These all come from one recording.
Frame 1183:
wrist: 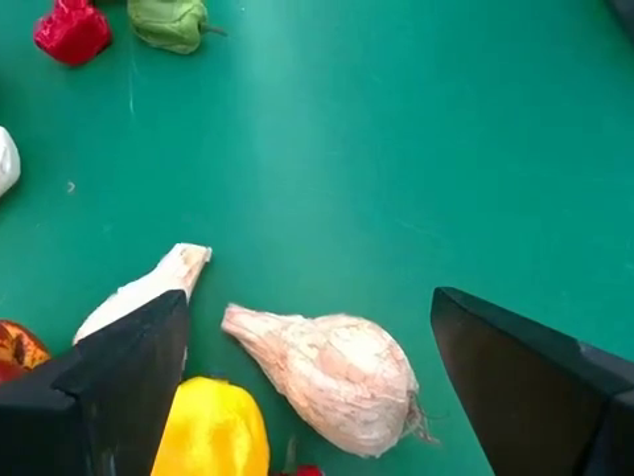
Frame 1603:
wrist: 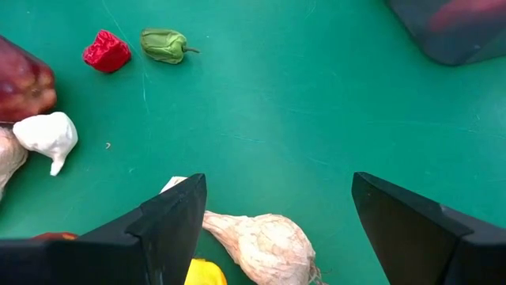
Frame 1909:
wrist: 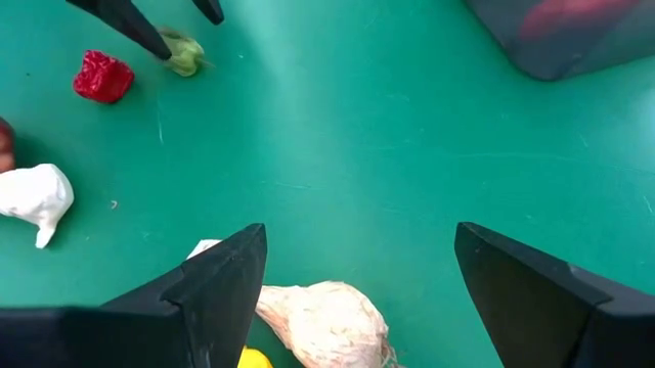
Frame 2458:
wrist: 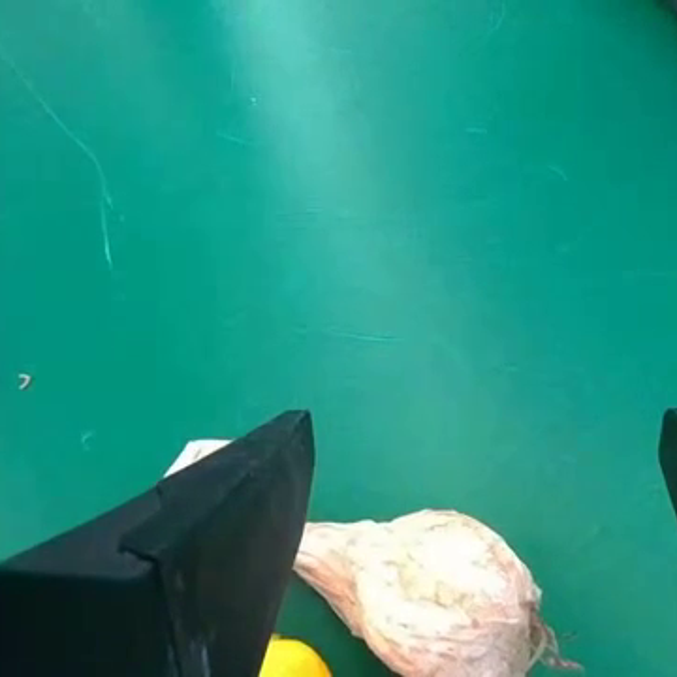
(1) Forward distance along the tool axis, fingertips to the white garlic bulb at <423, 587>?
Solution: 1.2 centimeters
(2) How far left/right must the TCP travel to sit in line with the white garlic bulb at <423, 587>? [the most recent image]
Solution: 1.1 centimeters left
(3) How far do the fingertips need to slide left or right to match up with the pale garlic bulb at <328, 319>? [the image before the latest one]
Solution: 1.0 centimeters left
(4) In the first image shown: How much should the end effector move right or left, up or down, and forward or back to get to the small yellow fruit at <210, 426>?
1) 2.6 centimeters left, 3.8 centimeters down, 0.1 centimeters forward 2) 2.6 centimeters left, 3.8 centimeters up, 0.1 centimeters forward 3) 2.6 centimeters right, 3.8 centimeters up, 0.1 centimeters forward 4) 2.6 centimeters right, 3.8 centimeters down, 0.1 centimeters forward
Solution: 1
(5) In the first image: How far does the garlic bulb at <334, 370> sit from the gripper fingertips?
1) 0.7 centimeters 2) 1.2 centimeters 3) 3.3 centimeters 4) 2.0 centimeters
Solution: 3
